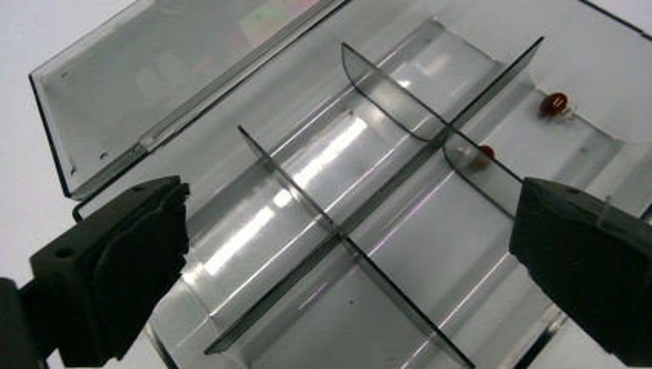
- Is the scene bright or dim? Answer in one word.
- Bright
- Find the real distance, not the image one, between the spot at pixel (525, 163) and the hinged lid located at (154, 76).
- It's about 19.3 centimetres.
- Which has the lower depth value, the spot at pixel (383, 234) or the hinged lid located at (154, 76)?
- I'd say the spot at pixel (383, 234).
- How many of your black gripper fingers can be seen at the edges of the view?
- Two of your black gripper fingers can be seen.
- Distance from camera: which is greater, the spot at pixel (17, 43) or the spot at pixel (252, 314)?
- The spot at pixel (17, 43) is deeper.
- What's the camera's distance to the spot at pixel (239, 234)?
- Approximately 14.7 centimetres.
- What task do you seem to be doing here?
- You seem to be picking up or placing a small red item in a clear divided box.
